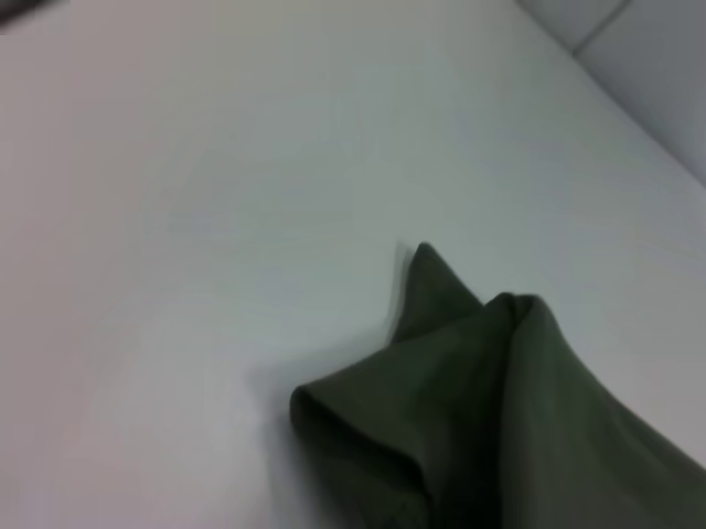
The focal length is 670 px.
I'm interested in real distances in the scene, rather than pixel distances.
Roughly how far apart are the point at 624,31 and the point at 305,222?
74.1cm

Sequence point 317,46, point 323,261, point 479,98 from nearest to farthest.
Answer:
point 323,261 → point 317,46 → point 479,98

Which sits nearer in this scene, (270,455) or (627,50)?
(270,455)

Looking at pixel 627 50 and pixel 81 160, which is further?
pixel 627 50

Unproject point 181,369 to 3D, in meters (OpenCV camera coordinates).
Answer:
(-0.054, 0.033, 0.221)

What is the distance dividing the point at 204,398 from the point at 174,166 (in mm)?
105

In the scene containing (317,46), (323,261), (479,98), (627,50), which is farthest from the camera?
(627,50)

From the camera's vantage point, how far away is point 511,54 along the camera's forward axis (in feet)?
2.37

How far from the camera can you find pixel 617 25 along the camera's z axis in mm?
878

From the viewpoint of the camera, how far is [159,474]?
0.641 feet

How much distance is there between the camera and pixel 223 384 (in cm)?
22.8

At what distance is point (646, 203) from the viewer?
2.331 feet

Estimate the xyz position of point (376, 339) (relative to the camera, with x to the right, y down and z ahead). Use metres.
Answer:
(0.013, 0.031, 0.295)

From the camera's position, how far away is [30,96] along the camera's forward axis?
0.25m

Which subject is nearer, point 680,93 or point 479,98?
point 479,98

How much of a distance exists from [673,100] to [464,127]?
21.51 inches

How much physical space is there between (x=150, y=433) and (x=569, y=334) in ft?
0.94

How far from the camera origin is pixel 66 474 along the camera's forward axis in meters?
0.18

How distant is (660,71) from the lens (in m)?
0.90

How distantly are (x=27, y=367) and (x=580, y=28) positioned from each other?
873mm

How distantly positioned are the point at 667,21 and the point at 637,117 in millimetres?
129

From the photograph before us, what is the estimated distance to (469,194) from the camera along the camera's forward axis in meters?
0.44

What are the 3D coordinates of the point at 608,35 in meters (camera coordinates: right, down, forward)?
(0.342, -0.305, 0.887)
